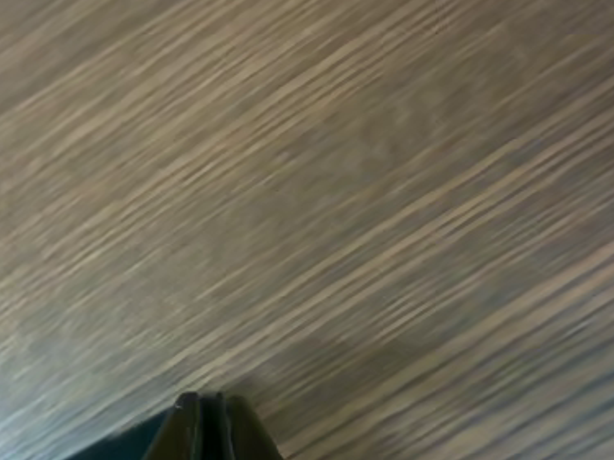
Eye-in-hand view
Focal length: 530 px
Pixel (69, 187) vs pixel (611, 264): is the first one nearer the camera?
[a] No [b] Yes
[a] No
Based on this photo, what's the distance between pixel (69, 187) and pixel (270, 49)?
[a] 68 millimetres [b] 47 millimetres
[a] 68 millimetres
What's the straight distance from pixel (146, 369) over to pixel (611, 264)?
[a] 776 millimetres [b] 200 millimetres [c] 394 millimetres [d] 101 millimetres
[d] 101 millimetres
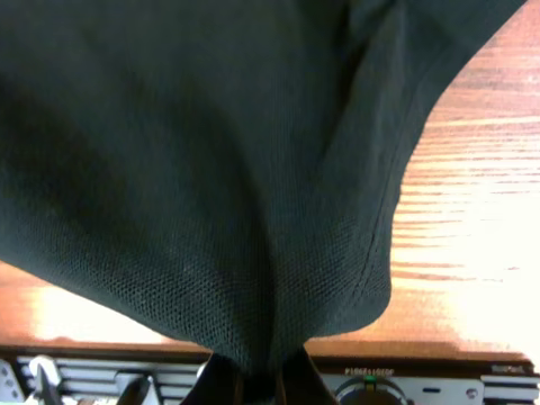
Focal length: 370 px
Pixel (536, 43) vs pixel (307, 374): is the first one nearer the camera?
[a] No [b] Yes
[a] No
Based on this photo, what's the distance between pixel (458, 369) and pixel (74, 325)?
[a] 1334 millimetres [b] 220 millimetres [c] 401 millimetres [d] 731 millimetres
[c] 401 millimetres
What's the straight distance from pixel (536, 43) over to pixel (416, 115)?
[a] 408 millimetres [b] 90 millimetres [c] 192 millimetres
[b] 90 millimetres
